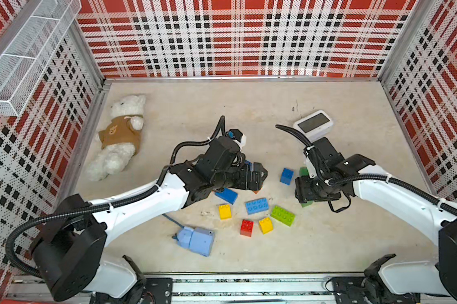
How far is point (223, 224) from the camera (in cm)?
86.5
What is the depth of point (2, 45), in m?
0.723
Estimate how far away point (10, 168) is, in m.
0.772
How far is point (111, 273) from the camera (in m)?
0.554
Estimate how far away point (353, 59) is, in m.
1.224
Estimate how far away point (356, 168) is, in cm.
60.7
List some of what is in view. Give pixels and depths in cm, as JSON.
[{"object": "red square lego brick", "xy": [247, 227], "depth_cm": 82.1}, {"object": "yellow square lego brick", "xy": [225, 211], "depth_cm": 86.7}, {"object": "white wire mesh basket", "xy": [4, 90], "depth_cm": 69.4}, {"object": "yellow small lego brick", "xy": [265, 224], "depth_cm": 84.8}]
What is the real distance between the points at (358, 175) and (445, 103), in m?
0.557
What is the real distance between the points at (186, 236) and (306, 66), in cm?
82.4
